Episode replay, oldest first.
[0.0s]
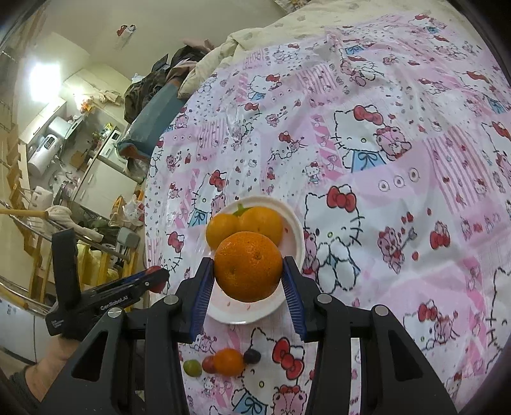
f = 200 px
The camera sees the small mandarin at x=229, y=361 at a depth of 20.1 cm.
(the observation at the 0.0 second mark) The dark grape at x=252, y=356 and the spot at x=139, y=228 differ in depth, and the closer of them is the dark grape at x=252, y=356.
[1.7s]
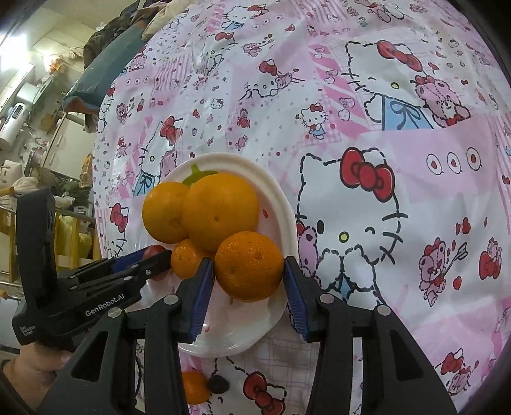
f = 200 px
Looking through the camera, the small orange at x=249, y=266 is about 10.6 cm away.
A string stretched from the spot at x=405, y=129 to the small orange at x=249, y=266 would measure 15.4 cm.
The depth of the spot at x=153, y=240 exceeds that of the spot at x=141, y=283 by 8.8 cm.
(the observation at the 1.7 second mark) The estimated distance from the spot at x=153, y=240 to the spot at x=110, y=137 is 30.8 cm.
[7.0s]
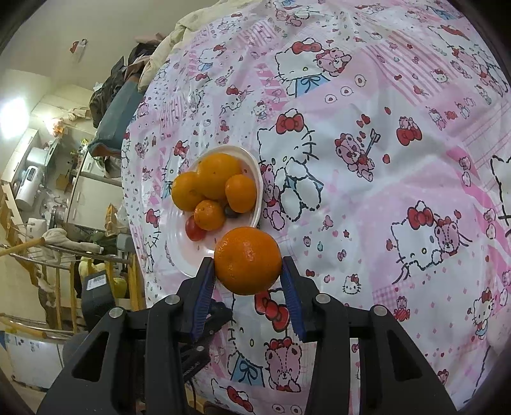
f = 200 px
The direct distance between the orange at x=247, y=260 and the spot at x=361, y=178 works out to 13.7 cm.
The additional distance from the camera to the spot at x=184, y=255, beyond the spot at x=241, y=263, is 18.2 cm.
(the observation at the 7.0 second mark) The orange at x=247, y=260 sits 10.8 cm from the camera.
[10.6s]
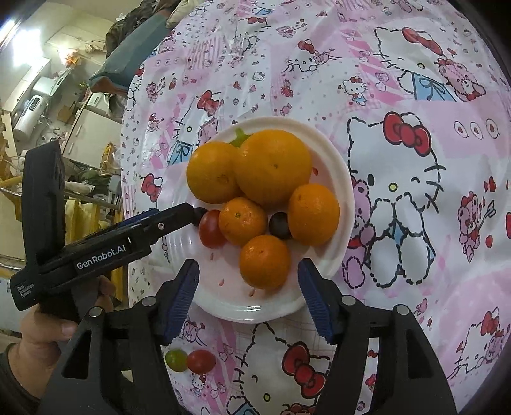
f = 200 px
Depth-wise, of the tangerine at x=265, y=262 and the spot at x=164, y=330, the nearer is the spot at x=164, y=330.
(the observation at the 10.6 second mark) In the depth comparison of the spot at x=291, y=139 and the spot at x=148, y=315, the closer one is the spot at x=148, y=315.
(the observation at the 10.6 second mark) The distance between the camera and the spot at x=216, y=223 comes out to 18.6 cm.
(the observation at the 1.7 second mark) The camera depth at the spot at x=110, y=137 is 34.3 cm.
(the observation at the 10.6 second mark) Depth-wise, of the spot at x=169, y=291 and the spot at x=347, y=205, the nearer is the spot at x=169, y=291.
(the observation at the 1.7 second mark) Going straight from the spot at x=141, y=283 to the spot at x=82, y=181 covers 211.6 cm.
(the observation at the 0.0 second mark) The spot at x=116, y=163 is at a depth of 220.2 cm.
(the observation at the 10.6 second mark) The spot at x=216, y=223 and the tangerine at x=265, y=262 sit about 7.0 cm from each other.
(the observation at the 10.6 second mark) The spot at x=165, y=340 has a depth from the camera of 6.0 cm.
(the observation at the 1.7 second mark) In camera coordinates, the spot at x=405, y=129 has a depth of 10.6 cm.
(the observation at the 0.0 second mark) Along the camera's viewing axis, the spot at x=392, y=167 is 19.6 cm out.
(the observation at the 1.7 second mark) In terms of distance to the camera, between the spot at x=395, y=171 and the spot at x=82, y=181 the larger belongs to the spot at x=82, y=181.
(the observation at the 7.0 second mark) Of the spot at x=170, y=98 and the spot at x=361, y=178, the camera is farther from the spot at x=170, y=98.
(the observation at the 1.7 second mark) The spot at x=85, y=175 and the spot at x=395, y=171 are 219.7 cm apart.
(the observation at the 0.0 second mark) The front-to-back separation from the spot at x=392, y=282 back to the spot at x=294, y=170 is 14.1 cm.
